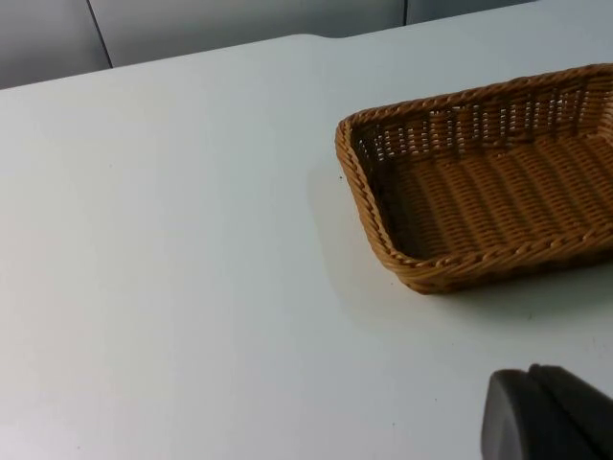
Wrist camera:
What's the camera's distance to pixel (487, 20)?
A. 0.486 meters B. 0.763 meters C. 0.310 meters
B
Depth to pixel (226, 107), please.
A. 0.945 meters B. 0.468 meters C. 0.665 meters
C
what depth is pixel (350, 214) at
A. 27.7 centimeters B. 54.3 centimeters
B
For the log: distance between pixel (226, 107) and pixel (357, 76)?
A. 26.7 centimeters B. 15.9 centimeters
B
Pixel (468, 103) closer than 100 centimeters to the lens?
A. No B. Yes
B
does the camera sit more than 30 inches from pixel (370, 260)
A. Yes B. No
B
